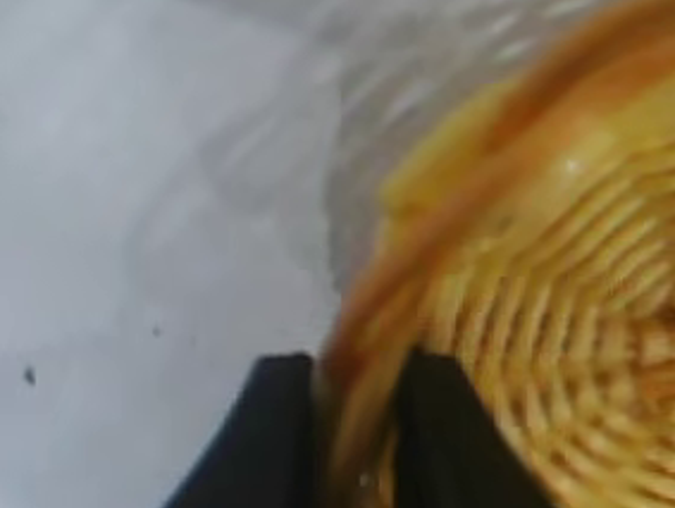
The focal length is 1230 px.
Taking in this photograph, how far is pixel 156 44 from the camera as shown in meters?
0.158

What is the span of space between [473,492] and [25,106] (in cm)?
9.4

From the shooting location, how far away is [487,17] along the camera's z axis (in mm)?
154

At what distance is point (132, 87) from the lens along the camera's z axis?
16.1 centimetres

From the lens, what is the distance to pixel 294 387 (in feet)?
0.364

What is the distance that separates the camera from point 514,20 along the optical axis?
0.154 meters

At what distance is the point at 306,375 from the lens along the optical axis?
0.374ft

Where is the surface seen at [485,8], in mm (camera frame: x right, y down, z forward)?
(19, -31, 154)

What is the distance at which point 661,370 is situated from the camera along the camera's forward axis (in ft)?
0.485

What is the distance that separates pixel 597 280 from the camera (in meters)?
0.139

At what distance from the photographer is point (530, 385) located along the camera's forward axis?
143mm

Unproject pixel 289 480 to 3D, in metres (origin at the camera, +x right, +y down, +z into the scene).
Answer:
(-0.004, 0.017, 0.096)

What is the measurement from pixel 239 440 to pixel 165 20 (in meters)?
0.072

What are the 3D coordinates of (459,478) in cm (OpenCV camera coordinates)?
(0.9, 1.7, 9.6)
